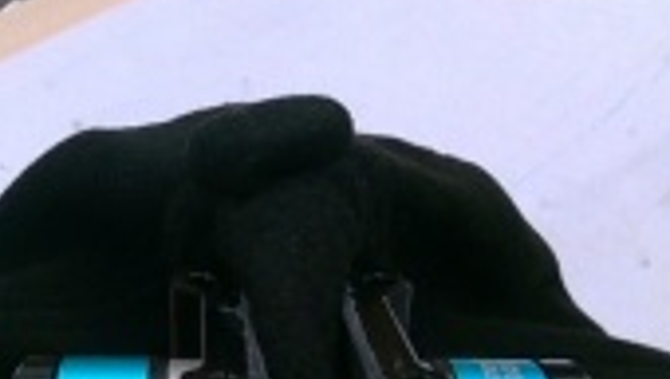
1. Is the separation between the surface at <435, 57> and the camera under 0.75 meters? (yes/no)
yes
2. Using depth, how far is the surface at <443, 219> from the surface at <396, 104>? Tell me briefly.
roughly 0.195 meters
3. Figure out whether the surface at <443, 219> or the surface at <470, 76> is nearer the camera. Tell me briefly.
Going with the surface at <443, 219>.
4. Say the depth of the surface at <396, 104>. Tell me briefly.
The depth is 0.346 meters.
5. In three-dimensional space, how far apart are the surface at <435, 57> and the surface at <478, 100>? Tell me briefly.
About 0.033 meters.
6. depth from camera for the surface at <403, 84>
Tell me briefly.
Estimated at 0.354 meters.
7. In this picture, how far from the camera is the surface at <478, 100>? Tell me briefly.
Around 0.347 meters.
